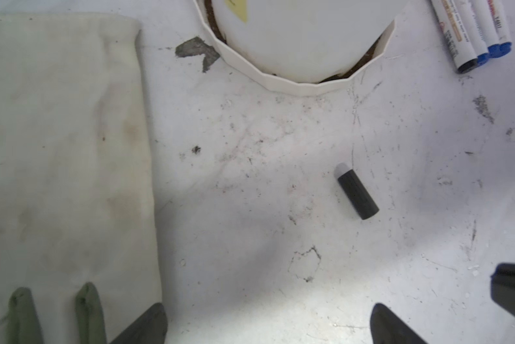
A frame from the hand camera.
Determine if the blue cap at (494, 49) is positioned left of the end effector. No.
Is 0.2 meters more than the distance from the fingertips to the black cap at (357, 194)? Yes.
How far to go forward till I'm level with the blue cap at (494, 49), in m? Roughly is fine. About 0.17 meters along the axis.
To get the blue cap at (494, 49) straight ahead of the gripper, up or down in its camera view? Direction: up.
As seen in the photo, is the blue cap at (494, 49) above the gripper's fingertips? Yes.
